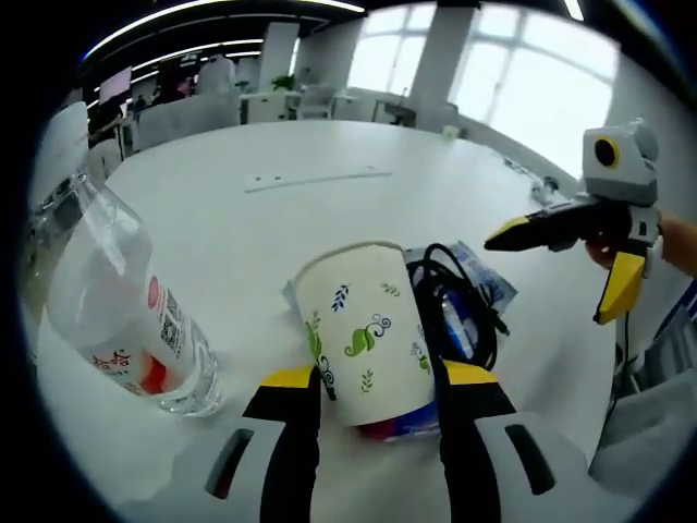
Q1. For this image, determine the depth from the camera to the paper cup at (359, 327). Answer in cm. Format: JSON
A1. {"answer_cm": 9}

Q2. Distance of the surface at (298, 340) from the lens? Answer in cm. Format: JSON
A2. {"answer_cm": 17}

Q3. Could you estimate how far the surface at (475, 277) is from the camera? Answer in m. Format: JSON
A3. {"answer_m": 0.24}

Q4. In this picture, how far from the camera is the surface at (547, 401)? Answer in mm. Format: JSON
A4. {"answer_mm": 152}

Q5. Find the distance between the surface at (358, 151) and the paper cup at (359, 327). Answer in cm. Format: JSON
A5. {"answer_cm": 53}

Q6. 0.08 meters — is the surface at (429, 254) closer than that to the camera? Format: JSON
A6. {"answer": false}

